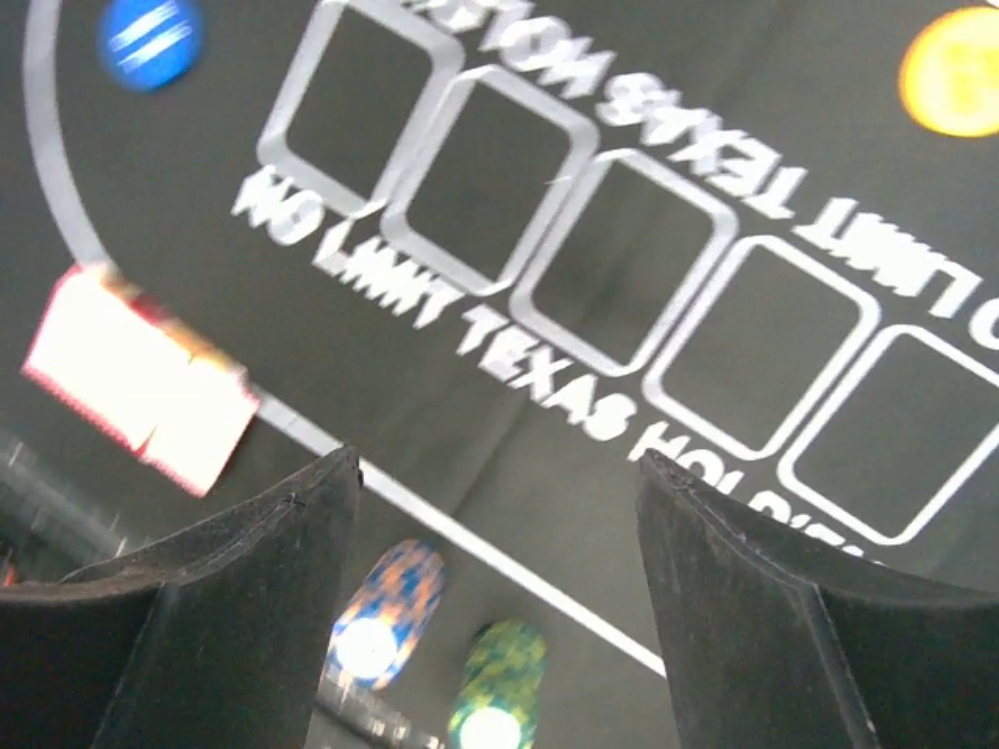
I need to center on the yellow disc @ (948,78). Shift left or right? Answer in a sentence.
With the gripper as reference, the yellow disc @ (948,78) sits to the right.

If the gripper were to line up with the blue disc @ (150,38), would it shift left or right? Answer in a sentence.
Relative to my fingers, the blue disc @ (150,38) is on my left.

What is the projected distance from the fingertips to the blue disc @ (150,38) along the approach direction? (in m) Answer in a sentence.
The fingertips would come level with the blue disc @ (150,38) after a forward move of 0.266 metres.

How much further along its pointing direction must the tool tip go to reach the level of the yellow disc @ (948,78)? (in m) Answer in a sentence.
Along the tool axis, the yellow disc @ (948,78) sits beyond the tool tip by 0.185 metres.

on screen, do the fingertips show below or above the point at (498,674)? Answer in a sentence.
In the image, the fingertips are above the point at (498,674).

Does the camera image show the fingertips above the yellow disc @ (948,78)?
No.

